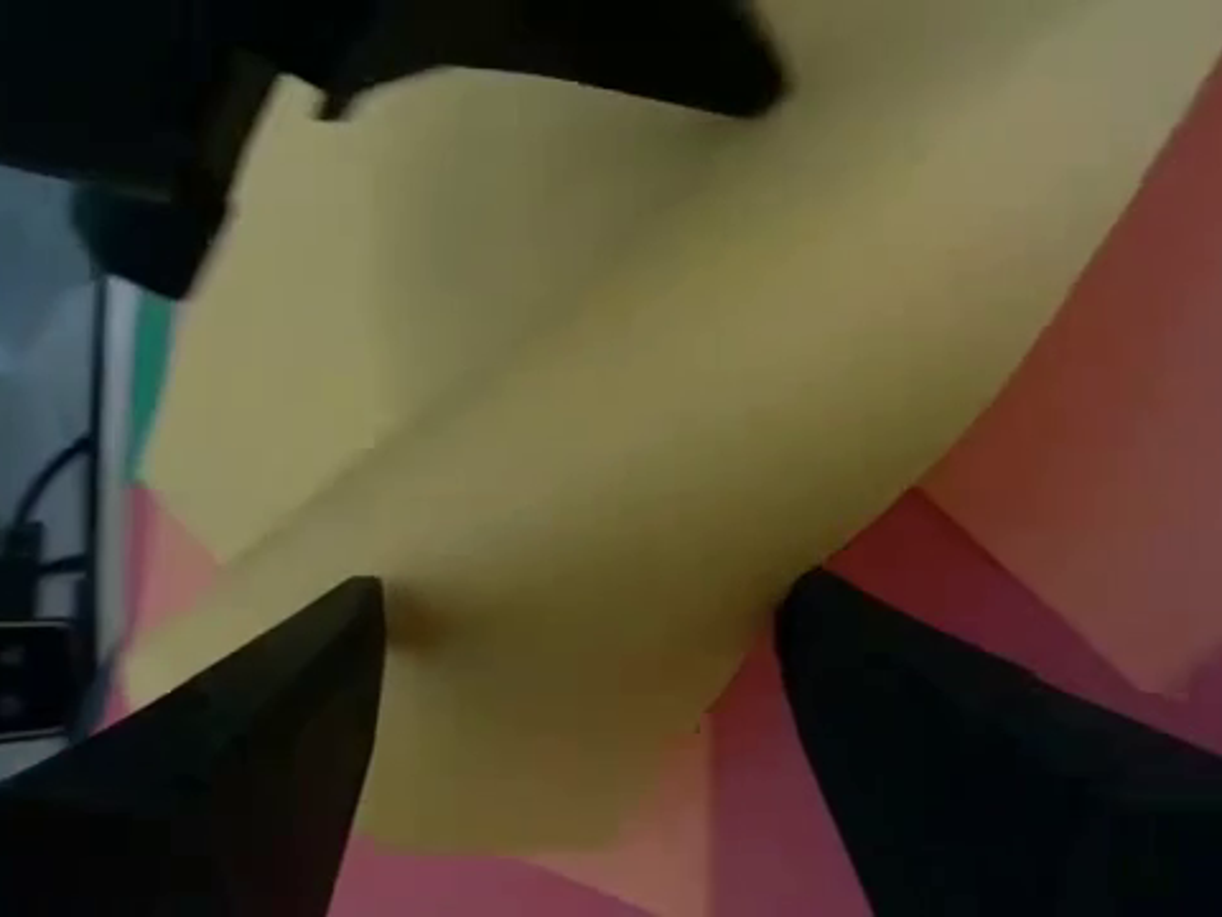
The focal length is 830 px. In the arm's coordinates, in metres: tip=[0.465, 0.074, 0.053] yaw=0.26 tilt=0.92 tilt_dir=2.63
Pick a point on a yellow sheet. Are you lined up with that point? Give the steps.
Yellow sheet: at (589, 495)
Going straight down, the gripper lands at: (662, 608)
Offset right in the picture ≈ -0.007 m
Offset up in the picture ≈ 0.017 m
Picture right, in the arm's axes = (cos(yaw), sin(yaw)) = (cos(0.26), sin(0.26)) = (0.966, 0.257)
Picture up, in the arm's axes = (-sin(yaw), cos(yaw)) = (-0.257, 0.966)
Move = offset right * picture right + offset up * picture up = -0.007 * (0.966, 0.257) + 0.017 * (-0.257, 0.966) = (-0.011, 0.015) m
Goal = tip + move = (0.465, 0.074) + (-0.011, 0.015) = (0.454, 0.089) m
Distance to move = sqrt((-0.011)^2 + 0.015^2) = 0.019 m
Lined up (within 0.02 m)? 0.019 < 0.02, so yes
